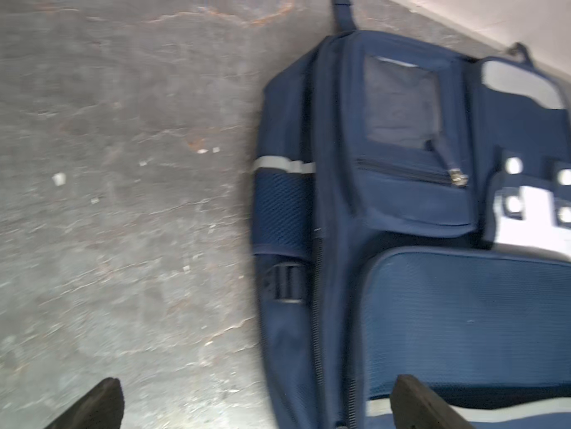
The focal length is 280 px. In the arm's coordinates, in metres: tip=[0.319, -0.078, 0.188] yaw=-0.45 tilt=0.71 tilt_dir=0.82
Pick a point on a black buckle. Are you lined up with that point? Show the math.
Black buckle: pixel (285, 278)
Where the gripper would land if lowered straight down: (213, 340)
Offset right in the image ≈ 0.056 m
Offset up in the image ≈ 0.050 m
Image right, in the arm's axes = (cos(yaw), sin(yaw)) = (cos(-0.45), sin(-0.45)) = (0.900, -0.435)
Image up, in the arm's axes = (-sin(yaw), cos(yaw)) = (0.435, 0.900)
Move = offset right × image right + offset up × image up = 0.056 × (0.900, -0.435) + 0.050 × (0.435, 0.900) = (0.072, 0.021) m
Goal = tip + move = (0.319, -0.078) + (0.072, 0.021) = (0.391, -0.057) m
Length of the move = √(0.072² + 0.021²) = 0.075 m
Lined up (within 0.02 m)? 0.075 ≥ 0.02, so no
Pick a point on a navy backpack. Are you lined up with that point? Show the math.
Navy backpack: pixel (424, 237)
Where the gripper would land if lowered straight down: (213, 340)
Offset right in the image ≈ 0.155 m
Offset up in the image ≈ 0.077 m
Image right, in the arm's axes = (cos(yaw), sin(yaw)) = (cos(-0.45), sin(-0.45)) = (0.900, -0.435)
Image up, in the arm's axes = (-sin(yaw), cos(yaw)) = (0.435, 0.900)
Move = offset right × image right + offset up × image up = 0.155 × (0.900, -0.435) + 0.077 × (0.435, 0.900) = (0.173, 0.002) m
Goal = tip + move = (0.319, -0.078) + (0.173, 0.002) = (0.492, -0.076) m
Length of the move = √(0.173² + 0.002²) = 0.173 m
Lined up (within 0.02 m)? 0.173 ≥ 0.02, so no
